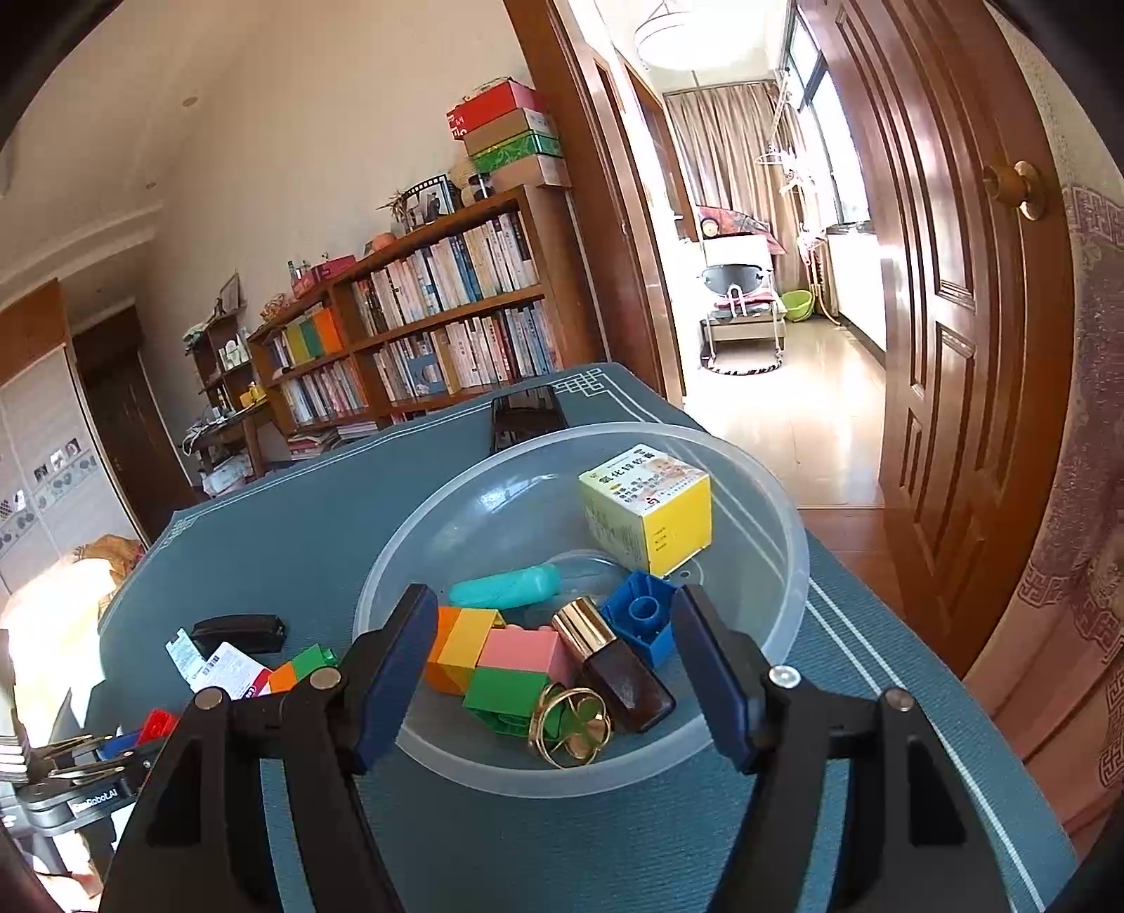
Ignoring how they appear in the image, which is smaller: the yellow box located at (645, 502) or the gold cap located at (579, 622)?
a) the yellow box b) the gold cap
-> b
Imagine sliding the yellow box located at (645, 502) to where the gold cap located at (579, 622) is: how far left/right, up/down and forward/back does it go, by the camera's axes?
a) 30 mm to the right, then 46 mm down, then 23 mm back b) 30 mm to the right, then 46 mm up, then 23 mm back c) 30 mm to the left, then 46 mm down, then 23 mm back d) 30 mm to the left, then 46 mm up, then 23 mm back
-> c
